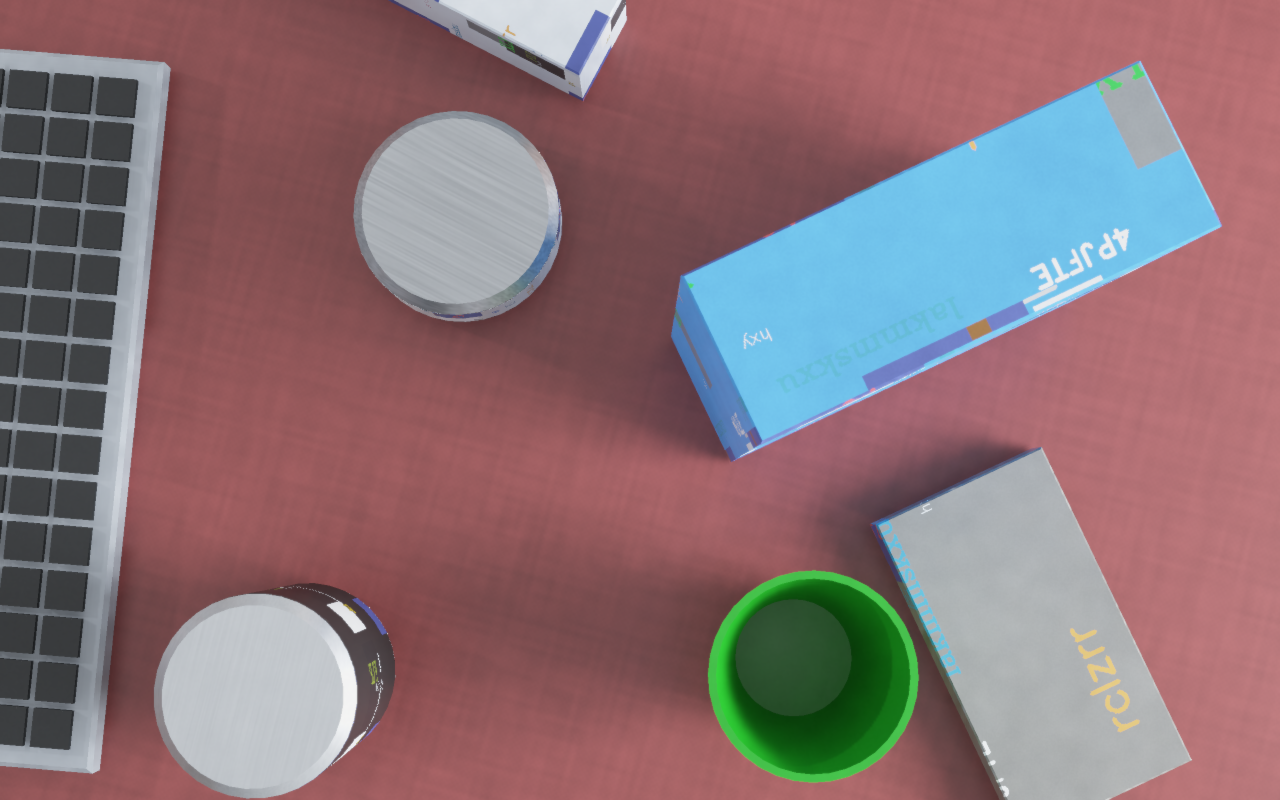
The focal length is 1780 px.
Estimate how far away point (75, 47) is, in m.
0.770
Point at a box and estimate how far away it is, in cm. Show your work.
Pixel: (1030, 636)
Edges: (945, 682), (1115, 602)
Size in the image = sqrt((1115 - 945)**2 + (682 - 602)**2) = 188 px
Actual size ~ 7.8 cm
Depth = focal length * actual size / size in the image = 1780 * 7.8 / 188 = 73.9 cm
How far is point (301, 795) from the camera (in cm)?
74.9
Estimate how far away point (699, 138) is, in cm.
76.7
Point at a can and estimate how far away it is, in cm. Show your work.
Pixel: (458, 216)
Edges: (384, 141), (533, 290)
Size in the image = sqrt((533 - 384)**2 + (290 - 141)**2) = 211 px
Actual size ~ 8.7 cm
Depth = focal length * actual size / size in the image = 1780 * 8.7 / 211 = 73.4 cm
